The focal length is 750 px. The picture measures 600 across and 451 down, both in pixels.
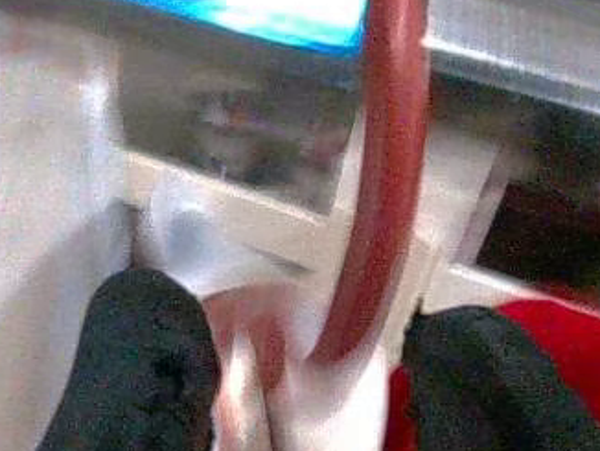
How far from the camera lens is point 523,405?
0.07 meters

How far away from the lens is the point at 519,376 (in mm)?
79

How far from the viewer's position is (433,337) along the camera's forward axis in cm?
9.6

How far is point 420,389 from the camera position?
9.8 cm

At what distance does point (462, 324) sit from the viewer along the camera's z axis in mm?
92

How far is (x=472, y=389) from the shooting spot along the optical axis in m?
0.08

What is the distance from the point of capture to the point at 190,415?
0.07m

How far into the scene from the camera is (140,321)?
0.264ft
